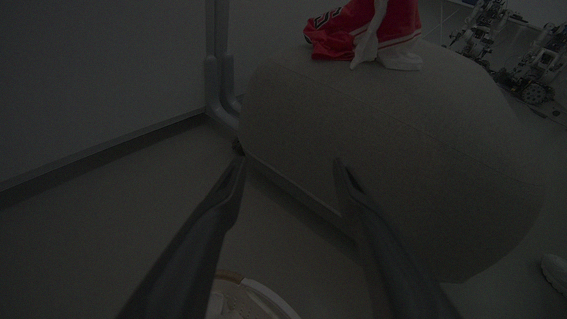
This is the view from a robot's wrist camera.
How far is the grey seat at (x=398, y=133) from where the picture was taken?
32.8 cm
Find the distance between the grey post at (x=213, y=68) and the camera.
62.9 cm
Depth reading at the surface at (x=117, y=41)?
41.5 cm
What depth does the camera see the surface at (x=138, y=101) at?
51.3 cm
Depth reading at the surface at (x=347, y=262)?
48.1 cm
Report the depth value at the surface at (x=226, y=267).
41.7 cm
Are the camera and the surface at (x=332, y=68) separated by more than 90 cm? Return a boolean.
False
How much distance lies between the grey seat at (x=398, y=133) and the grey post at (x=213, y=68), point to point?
53.3 cm
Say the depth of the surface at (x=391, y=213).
35.3 cm
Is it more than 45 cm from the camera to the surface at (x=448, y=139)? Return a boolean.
False
